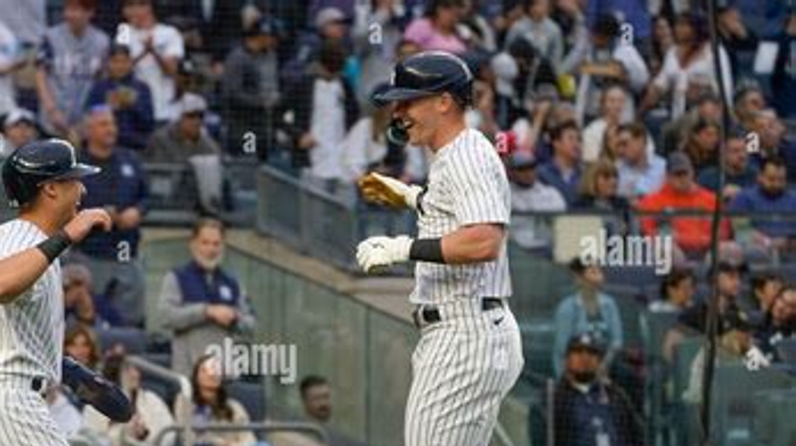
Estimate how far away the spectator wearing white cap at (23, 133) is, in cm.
1696.9
